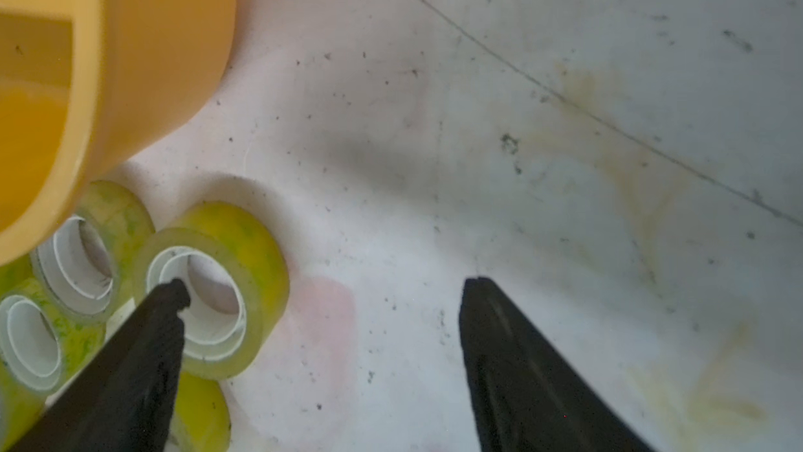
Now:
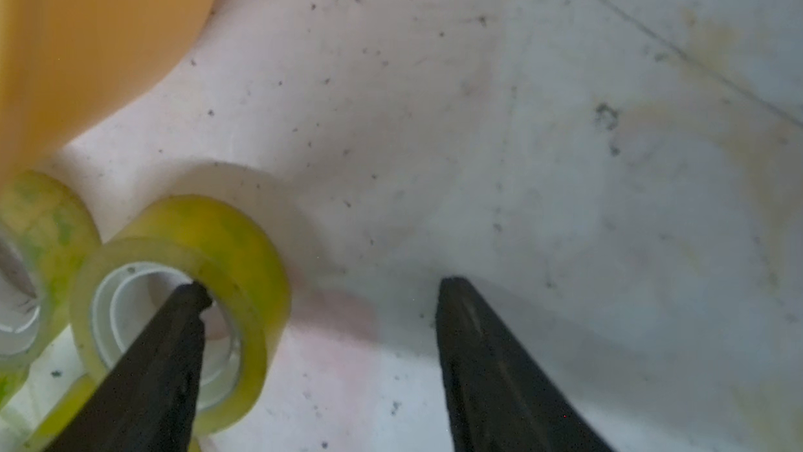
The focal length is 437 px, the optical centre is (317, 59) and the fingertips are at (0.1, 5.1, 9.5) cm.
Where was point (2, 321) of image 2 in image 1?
[88, 291]
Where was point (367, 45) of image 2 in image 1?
[336, 90]
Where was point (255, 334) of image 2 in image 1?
[256, 303]
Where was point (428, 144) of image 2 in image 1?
[382, 164]
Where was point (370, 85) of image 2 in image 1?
[339, 120]
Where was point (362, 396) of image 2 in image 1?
[345, 365]
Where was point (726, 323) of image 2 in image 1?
[620, 313]
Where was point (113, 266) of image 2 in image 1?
[161, 248]
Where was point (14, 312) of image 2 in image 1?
[96, 285]
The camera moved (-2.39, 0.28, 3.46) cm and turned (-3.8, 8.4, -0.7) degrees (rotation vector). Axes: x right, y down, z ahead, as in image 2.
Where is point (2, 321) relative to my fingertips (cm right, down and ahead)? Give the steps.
Same point in image 1: (88, 291)
Lens distortion: small
With the camera's turn undone = (88, 291) rotated by (3.8, -8.4, 0.7) degrees = (6, 271)
Disparity in y = 271 - 321 = -50 px
Pixels from centre = 271 - 59 = 212 px
Depth = (focal length * move down - pixels from centre * move ahead) / disparity = (437 * 0.28 - 212 * 3.46) / (-50) = (122.36 - 733.52) / (-50) = -611.16 / (-50) = 12.2 cm
Right of the camera ~ -8.8 cm
Down from the camera ~ 6.9 cm
Offset = (right, down, depth) - fingertips = (-8.8, 6.9, 12.2) - (0.1, 5.1, 9.5) = (-8.9, 1.8, 2.7) cm
Between the fingers? no
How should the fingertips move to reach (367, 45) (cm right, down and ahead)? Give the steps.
Same point in image 1: (336, 90)
Lens distortion: small
With the camera's turn undone = (336, 90) rotated by (3.8, -8.4, 0.7) degrees = (272, 61)
Disparity in x = 272 - 367 = -95 px
Pixels from centre = 272 - 317 = -45 px
Depth = (focal length * move right - pixels from centre * move ahead) / disparity = (437 * (-2.39) - (-45) * 3.46) / (-95) = (-1044.43 - (-155.7)) / (-95) = -888.73 / (-95) = 9.4 cm
Right of the camera = (x - centre x) * depth / focal length = (367 - 317) * 9.4 / 437 = 1.1 cm
Down from the camera = (y - centre y) * depth / focal length = (45 - 59) * 9.4 / 437 = -0.3 cm
Offset = (right, down, depth) - fingertips = (1.1, -0.3, 9.4) - (0.1, 5.1, 9.5) = (1.0, -5.4, -0.1) cm
Between the fingers? no
